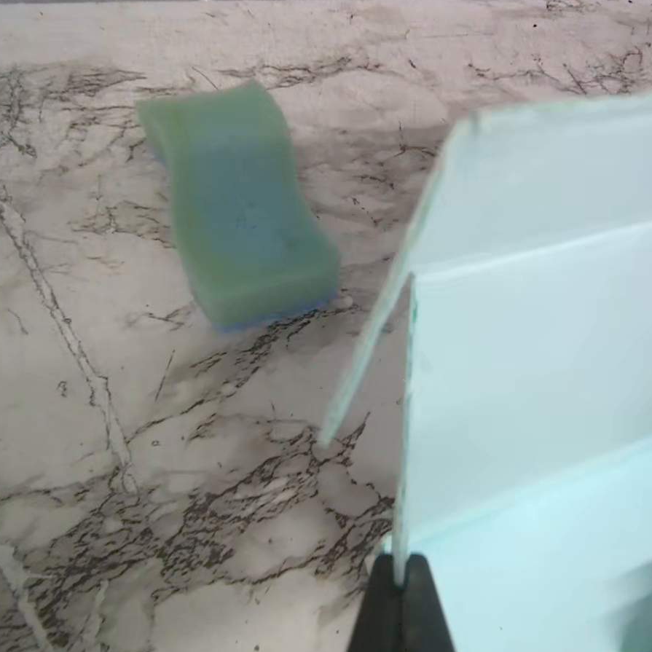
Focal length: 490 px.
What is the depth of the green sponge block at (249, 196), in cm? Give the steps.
Real span: about 5.7 cm
Edge pixels: (172, 226), (297, 179)
Span in pixels = sqrt((297 - 172)^2 + (226 - 179)^2) = 134 px
Depth = focal length * real span / span in pixels = 490 * 5.7 / 134 = 20.8 cm
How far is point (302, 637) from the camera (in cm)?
17.4
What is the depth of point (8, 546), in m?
0.171
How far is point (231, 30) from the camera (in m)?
0.308
